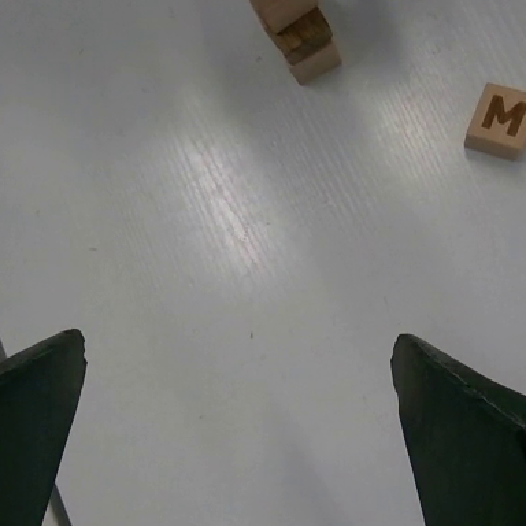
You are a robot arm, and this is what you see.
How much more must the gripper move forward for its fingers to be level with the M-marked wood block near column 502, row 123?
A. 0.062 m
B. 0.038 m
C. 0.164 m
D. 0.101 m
C. 0.164 m
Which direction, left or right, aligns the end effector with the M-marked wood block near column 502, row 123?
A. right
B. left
A. right
